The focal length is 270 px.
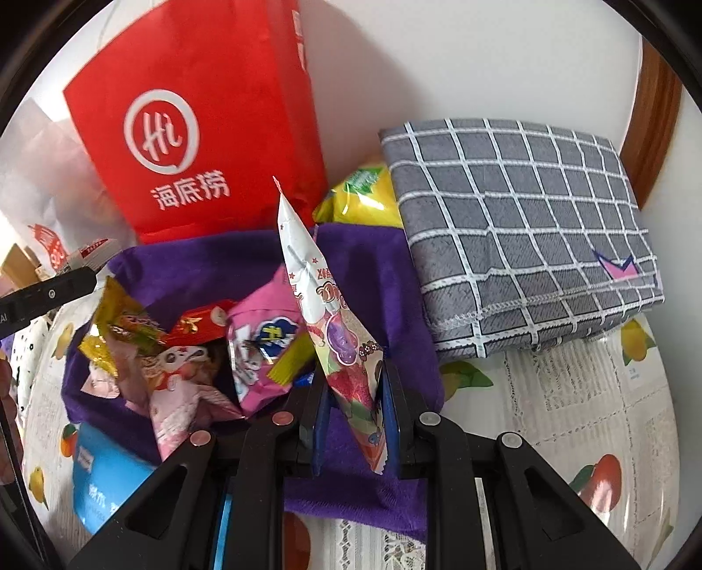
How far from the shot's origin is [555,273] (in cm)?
17.9

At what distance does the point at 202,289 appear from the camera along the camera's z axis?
23.4cm

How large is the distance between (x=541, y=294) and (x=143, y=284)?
0.40m

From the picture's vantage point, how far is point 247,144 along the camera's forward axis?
0.555ft

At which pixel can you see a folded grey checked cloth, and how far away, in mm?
[517,227], 198 mm

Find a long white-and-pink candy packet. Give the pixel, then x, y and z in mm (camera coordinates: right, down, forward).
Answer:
(325, 307), at (-11, 3, 97)

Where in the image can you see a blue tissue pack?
(104, 482)

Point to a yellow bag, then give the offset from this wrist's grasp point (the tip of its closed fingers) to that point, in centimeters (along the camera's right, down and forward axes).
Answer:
[364, 197], offset (0.6, -12.6, 10.0)

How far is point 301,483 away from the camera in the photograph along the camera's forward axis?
5.06 inches

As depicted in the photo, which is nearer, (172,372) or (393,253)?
(172,372)

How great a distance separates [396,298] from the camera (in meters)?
0.18

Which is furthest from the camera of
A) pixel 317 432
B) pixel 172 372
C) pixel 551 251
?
pixel 551 251

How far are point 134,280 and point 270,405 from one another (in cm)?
24.3

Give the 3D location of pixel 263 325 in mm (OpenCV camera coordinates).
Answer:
(-51, 15, 141)

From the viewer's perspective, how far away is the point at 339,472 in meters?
0.14

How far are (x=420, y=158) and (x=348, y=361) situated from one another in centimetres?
20.2

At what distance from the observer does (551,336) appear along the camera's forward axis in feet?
0.51

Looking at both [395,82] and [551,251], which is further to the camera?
[395,82]

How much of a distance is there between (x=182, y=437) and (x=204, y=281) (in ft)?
0.54

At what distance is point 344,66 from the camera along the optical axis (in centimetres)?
20.0

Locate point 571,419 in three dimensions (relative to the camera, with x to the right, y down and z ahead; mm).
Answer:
(160, 90, 139)
